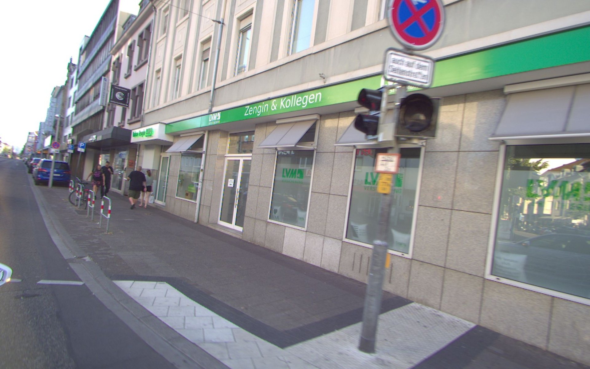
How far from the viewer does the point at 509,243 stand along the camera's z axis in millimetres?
4109

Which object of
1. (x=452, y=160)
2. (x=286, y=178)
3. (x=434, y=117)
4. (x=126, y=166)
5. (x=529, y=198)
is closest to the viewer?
(x=434, y=117)

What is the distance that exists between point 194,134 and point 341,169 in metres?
7.37

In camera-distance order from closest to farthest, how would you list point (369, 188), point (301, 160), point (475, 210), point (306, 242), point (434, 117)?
point (434, 117), point (475, 210), point (369, 188), point (306, 242), point (301, 160)

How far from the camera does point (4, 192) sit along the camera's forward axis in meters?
13.6

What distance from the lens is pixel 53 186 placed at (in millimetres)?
20554

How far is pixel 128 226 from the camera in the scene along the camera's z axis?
907 cm

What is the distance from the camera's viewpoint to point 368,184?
19.2 ft

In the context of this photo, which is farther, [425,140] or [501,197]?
[501,197]

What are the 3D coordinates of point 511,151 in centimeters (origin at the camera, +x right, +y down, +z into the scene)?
(320, -59, 452)

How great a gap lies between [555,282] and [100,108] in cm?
3294

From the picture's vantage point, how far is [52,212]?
32.5 ft

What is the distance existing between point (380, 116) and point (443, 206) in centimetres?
232

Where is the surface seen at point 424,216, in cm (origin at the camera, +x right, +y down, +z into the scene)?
(210, 37, 495)

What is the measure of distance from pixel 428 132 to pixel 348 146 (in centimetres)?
257

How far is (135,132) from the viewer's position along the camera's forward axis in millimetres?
15865

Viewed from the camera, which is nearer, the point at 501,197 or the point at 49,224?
the point at 501,197

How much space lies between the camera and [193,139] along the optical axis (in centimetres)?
1150

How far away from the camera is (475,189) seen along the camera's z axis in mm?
4436

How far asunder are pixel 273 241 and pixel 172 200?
723 cm

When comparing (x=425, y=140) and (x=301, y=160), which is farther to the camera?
(x=301, y=160)

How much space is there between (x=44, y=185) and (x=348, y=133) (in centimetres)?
2324

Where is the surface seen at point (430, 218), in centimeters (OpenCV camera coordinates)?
(216, 39, 488)
